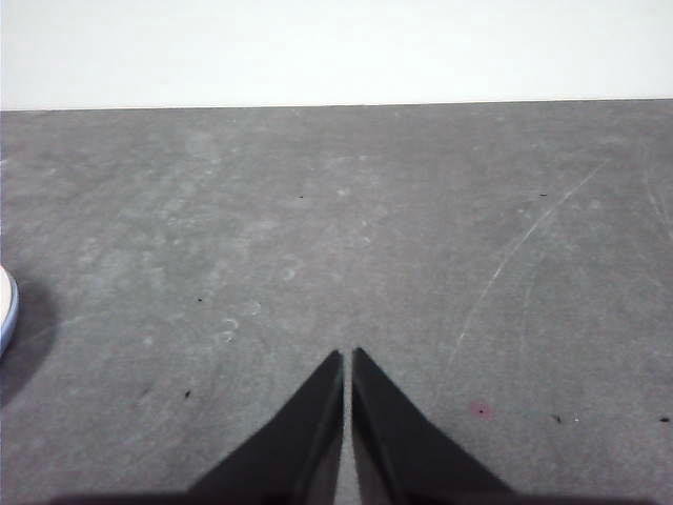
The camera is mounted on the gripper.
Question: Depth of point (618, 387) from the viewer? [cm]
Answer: It's 25.8 cm away.

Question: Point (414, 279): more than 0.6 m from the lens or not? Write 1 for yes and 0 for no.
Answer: 0

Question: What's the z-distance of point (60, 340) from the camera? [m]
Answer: Close to 0.301 m.

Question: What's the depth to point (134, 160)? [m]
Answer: It's about 0.549 m away.

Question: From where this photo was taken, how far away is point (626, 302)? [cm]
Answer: Its depth is about 31.6 cm.

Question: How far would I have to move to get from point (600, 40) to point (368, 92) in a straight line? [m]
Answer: Approximately 0.313 m.

